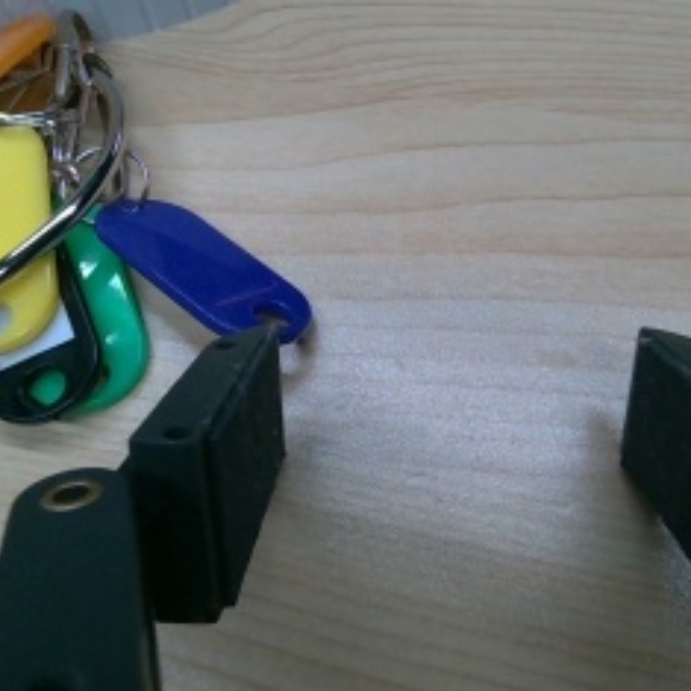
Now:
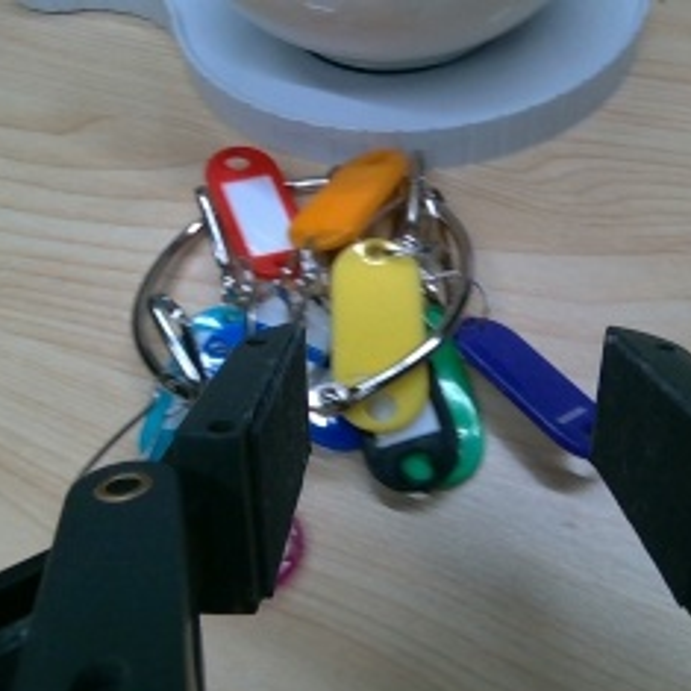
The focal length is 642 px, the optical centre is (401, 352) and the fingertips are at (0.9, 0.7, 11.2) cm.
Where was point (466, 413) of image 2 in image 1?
[116, 315]
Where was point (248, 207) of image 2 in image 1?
out of view
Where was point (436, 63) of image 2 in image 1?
out of view
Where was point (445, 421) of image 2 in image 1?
[81, 328]
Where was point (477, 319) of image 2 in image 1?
[137, 201]
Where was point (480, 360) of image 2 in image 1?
[133, 249]
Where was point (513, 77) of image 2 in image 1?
out of view
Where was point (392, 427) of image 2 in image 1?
[11, 345]
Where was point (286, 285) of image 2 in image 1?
out of view
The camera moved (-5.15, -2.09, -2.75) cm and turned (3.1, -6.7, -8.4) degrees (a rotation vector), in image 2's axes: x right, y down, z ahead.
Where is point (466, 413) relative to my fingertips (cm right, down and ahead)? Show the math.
In image 1: (116, 315)
Lens distortion: small
Corrected for the turn = (116, 315) rotated by (-3.1, 6.7, 8.4) degrees = (208, 317)
Disparity in x = 208 - 466 = -258 px
Pixels from centre = 208 - 401 = -193 px
Depth = (focal length * move right - pixels from centre * move ahead) / disparity = (642 * (-5.15) - (-193) * (-2.75)) / (-258) = (-3306.3 - 530.75) / (-258) = -3837.05 / (-258) = 14.9 cm
Right of the camera = (x - centre x) * depth / focal length = (466 - 401) * 14.9 / 642 = 1.5 cm
Down from the camera = (y - centre y) * depth / focal length = (413 - 352) * 14.9 / 642 = 1.4 cm
From the fingertips = (right, down, depth) - fingertips = (1.5, 1.4, 14.9) - (0.9, 0.7, 11.2) = (0.6, 0.7, 3.7) cm
Is that point where the fingertips would close? no
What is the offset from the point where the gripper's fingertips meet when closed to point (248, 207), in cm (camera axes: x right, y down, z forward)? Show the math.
In image 1: out of view, so can't triangulate
Estimated depth ≈ 18.1 cm
Right of the camera = (x - centre x) * depth / focal length = (248 - 401) * 18.1 / 642 = -4.3 cm
Down from the camera = (y - centre y) * depth / focal length = (207 - 352) * 18.1 / 642 = -4.1 cm
From the fingertips = (right, down, depth) - fingertips = (-4.3, -4.1, 18.1) - (0.9, 0.7, 11.2) = (-5.2, -4.8, 6.9) cm
Is that point where the fingertips would close? no
